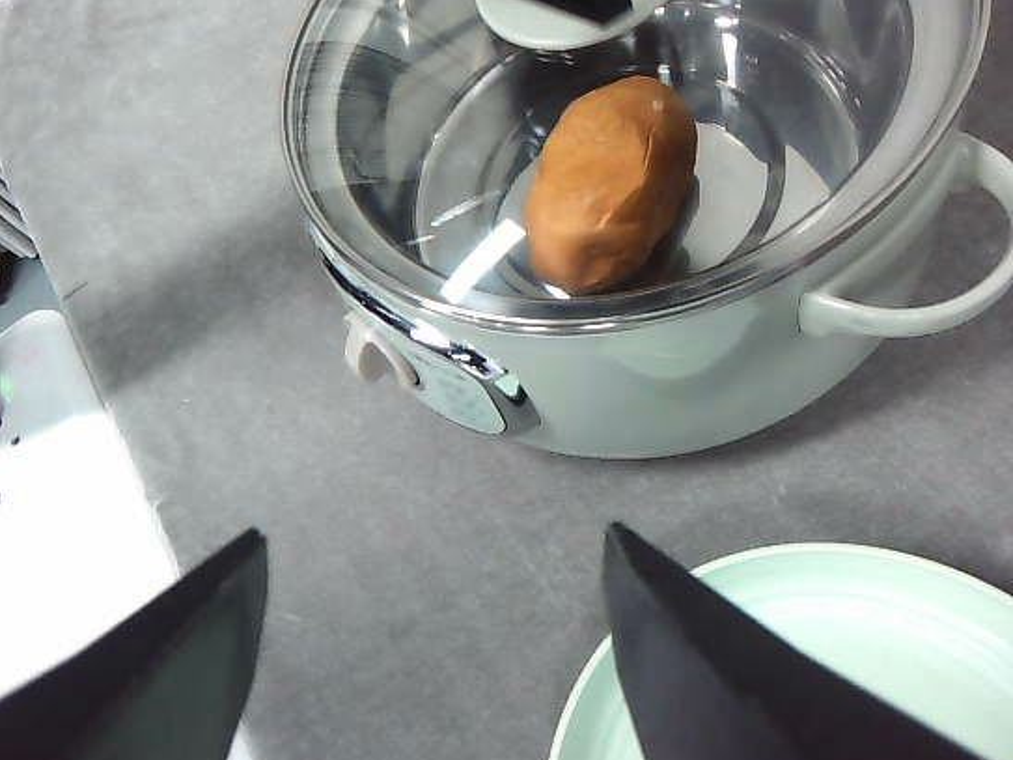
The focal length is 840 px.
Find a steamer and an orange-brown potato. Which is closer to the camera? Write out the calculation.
Steamer: pixel (640, 355), depth ≈ 26.4 cm
Orange-brown potato: pixel (612, 180), depth ≈ 31.2 cm
Depths: 26.4 < 31.2
Answer: steamer
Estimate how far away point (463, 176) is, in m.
0.415
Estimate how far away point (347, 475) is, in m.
0.407
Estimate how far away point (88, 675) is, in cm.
8.3
